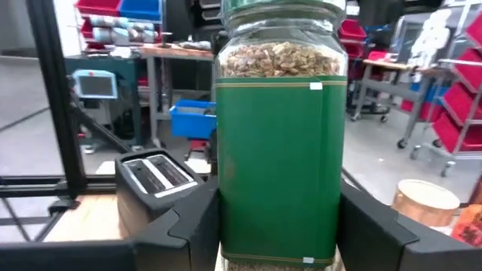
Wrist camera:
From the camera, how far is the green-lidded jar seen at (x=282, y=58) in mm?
78 mm.
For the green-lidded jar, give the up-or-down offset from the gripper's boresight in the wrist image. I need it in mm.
Up: 53 mm.
